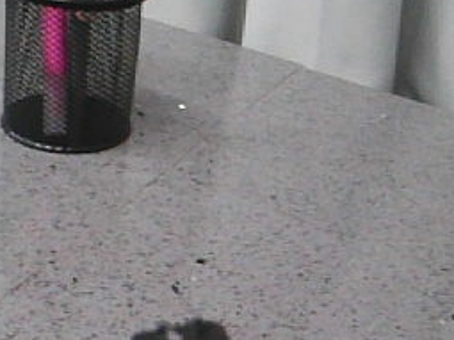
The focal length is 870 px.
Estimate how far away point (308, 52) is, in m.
0.70
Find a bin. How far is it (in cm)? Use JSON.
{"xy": [72, 56], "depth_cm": 49.6}
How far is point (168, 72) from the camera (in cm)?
65.1
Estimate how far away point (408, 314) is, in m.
0.42
